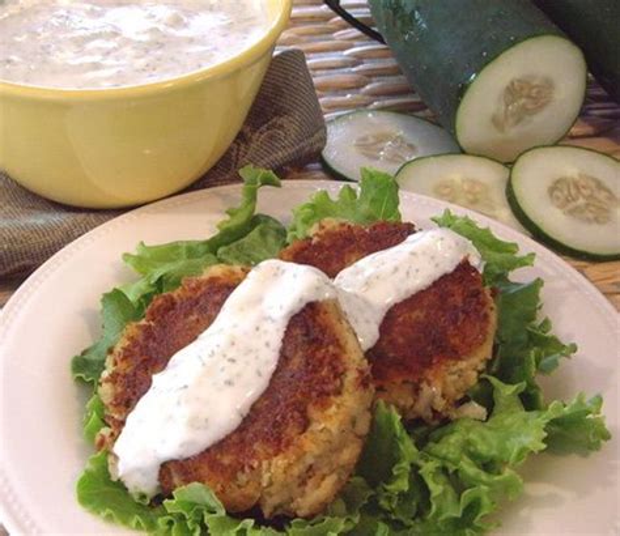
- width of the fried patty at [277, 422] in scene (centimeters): 7.6
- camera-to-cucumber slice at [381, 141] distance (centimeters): 61.8
